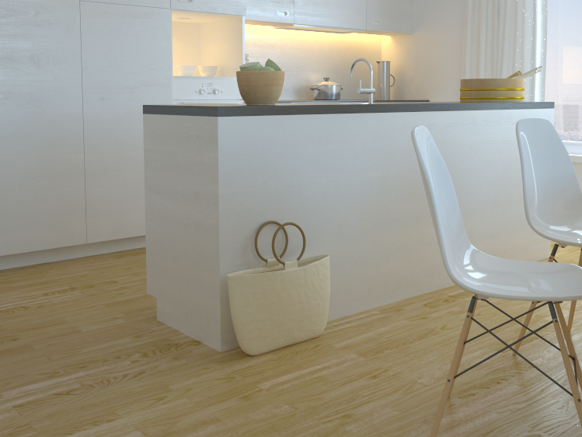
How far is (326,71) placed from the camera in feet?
19.8

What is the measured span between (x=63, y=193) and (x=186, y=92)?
1.04m

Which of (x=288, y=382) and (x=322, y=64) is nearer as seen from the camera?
(x=288, y=382)

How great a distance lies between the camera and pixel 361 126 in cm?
306

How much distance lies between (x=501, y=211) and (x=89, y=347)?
7.53 feet

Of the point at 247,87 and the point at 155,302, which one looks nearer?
the point at 247,87

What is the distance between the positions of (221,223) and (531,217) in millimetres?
1166

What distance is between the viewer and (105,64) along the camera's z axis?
4.13 m

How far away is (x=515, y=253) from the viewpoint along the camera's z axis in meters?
3.97

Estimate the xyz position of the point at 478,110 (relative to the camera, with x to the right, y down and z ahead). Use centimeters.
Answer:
(99, -57, 359)

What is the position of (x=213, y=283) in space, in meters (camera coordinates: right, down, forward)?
(-0.30, 0.25, 2.72)

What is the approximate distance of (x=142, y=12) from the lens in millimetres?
4226

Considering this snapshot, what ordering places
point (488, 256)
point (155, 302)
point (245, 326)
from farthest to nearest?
point (155, 302) > point (245, 326) > point (488, 256)

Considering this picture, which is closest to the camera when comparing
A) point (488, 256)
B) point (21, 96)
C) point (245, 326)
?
point (488, 256)

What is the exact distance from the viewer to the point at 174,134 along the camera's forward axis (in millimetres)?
2833

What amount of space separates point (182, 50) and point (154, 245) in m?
2.45

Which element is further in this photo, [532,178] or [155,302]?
[155,302]

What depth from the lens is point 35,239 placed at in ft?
13.2

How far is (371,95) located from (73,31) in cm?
191

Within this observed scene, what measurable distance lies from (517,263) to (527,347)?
2.41ft

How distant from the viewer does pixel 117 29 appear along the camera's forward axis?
414 centimetres

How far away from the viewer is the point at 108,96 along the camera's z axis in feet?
13.7

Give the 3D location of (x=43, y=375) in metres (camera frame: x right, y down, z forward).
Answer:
(-0.88, 0.55, 2.53)
